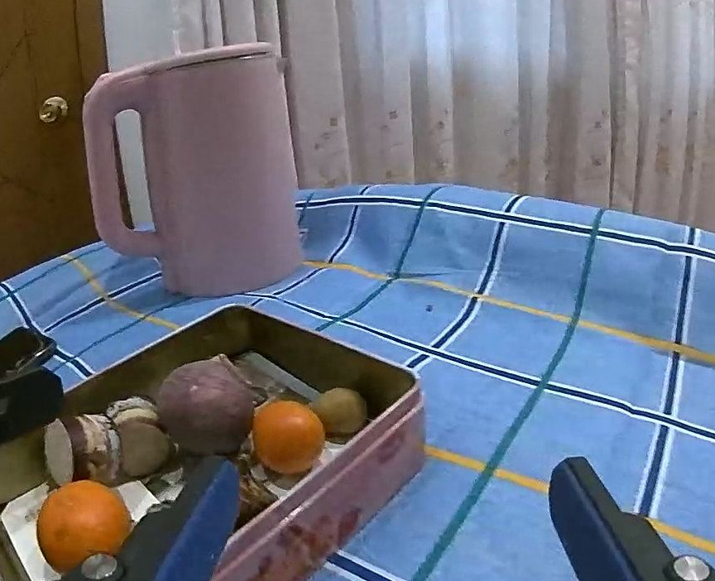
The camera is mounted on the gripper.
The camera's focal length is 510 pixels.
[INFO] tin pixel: (304, 537)
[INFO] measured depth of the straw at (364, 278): Not in this picture.
